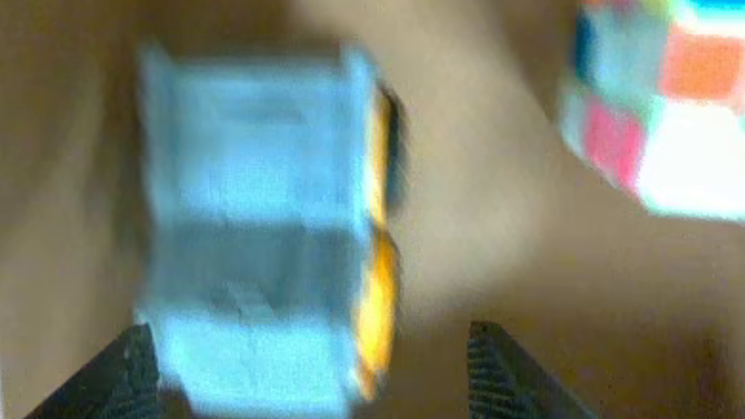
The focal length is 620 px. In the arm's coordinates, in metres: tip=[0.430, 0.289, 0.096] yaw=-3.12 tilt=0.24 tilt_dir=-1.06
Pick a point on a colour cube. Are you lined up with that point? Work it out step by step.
Colour cube: at (734, 103)
Where the gripper would land: (317, 252)
Offset right in the image ~ 0.082 m
Offset up in the image ~ 0.033 m
Image right, in the arm's axes = (cos(yaw), sin(yaw)) = (cos(-3.12), sin(-3.12)) = (-1.000, -0.022)
Image up, in the arm's axes = (-sin(yaw), cos(yaw)) = (0.022, -1.000)
Move = offset right * image right + offset up * image up = 0.082 * (-1.000, -0.022) + 0.033 * (0.022, -1.000) = (-0.081, -0.035) m
Target = tip + move = (0.430, 0.289) + (-0.081, -0.035) = (0.349, 0.254) m
Distance to move = sqrt((-0.081)**2 + (-0.035)**2) = 0.088 m
Lined up (within 0.02 m)? 0.088 >= 0.02, so no
